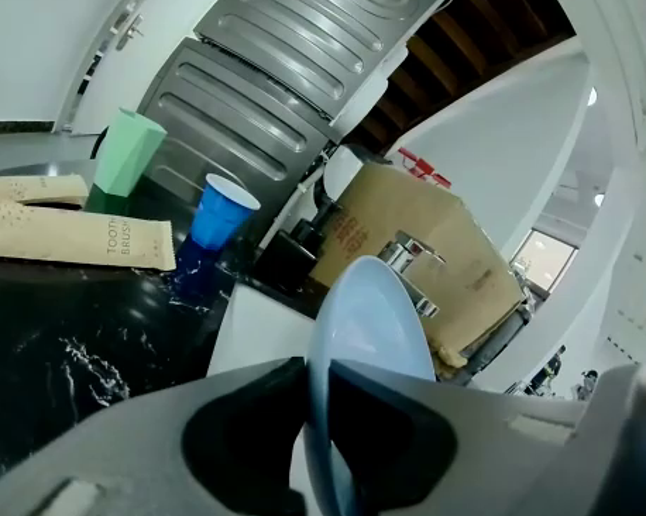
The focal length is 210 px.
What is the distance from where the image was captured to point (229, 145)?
484mm

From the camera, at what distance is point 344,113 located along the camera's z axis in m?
0.54

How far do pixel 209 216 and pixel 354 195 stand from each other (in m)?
0.59

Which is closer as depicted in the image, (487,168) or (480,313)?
(480,313)

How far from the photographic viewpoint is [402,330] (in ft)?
0.63

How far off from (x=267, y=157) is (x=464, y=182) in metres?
1.13

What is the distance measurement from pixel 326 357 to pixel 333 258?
540mm

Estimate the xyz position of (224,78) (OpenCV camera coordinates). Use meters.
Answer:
(-0.239, -0.455, 0.406)

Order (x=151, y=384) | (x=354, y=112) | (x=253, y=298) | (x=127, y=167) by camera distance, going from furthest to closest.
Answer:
(x=354, y=112), (x=253, y=298), (x=127, y=167), (x=151, y=384)

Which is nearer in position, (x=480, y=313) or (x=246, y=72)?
(x=246, y=72)

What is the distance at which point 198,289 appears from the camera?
0.579 ft

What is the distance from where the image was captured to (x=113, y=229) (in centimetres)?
11.9

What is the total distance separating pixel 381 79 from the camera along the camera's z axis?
52.5cm

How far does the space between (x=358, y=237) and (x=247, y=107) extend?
45.0cm

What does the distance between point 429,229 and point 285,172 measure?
1.256 ft

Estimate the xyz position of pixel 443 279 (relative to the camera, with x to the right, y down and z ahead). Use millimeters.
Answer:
(276, 50, 457)

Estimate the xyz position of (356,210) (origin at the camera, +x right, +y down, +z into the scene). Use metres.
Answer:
(0.105, -0.148, 0.659)

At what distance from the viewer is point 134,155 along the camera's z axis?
0.552ft

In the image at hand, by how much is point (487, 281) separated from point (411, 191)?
0.31 metres

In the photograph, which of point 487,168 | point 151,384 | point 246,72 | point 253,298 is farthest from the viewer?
point 487,168

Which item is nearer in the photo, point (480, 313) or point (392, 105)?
point (480, 313)

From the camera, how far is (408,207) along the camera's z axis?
469 mm

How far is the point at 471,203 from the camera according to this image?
983 millimetres
